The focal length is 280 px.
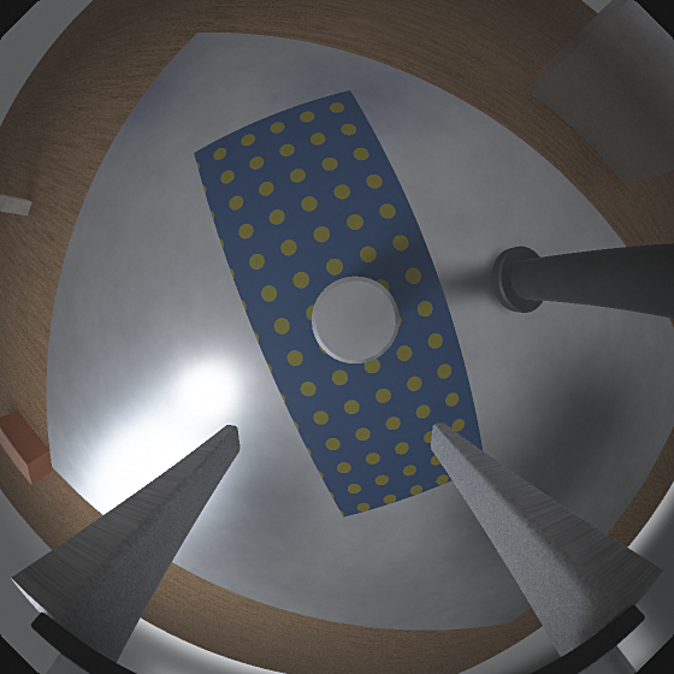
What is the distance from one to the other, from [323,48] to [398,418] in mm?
583

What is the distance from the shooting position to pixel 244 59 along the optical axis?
277mm

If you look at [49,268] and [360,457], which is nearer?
[360,457]

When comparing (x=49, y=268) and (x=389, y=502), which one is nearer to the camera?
(x=389, y=502)

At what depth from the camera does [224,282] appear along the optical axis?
335 mm

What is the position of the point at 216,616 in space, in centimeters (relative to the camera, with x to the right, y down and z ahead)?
(-104.5, 241.7, 137.5)

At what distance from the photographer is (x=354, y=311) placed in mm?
228

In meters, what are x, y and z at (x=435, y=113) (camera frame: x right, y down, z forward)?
(0.140, -0.319, 0.293)

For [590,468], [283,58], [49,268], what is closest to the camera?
[283,58]

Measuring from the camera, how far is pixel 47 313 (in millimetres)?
1001

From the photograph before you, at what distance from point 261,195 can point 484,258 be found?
30.1cm

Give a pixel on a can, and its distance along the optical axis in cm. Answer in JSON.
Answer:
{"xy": [355, 319], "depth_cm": 22.9}

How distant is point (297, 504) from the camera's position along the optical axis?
38.4 cm

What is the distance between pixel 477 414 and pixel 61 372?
0.752 metres

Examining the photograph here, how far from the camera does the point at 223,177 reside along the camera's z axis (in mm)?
313

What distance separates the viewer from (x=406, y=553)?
0.402 meters

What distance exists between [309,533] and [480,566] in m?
0.406

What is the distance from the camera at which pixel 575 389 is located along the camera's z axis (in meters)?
0.350
